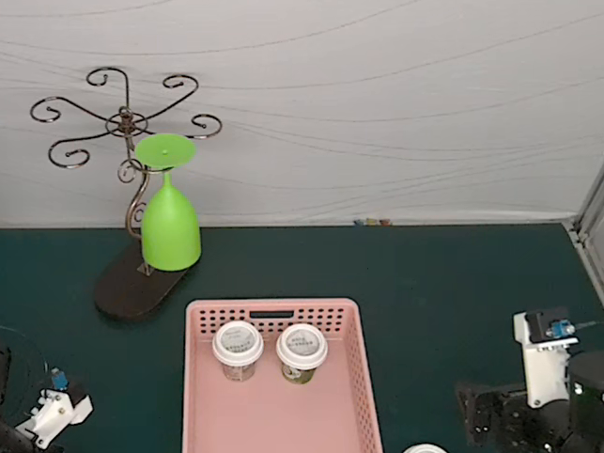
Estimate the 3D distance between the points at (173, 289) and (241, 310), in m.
0.155
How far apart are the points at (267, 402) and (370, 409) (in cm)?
16.6
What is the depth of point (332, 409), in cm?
99.1
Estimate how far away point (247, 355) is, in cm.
97.3
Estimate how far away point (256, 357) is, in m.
0.978
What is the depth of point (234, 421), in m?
0.987
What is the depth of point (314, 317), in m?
1.048
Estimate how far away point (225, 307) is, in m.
1.026
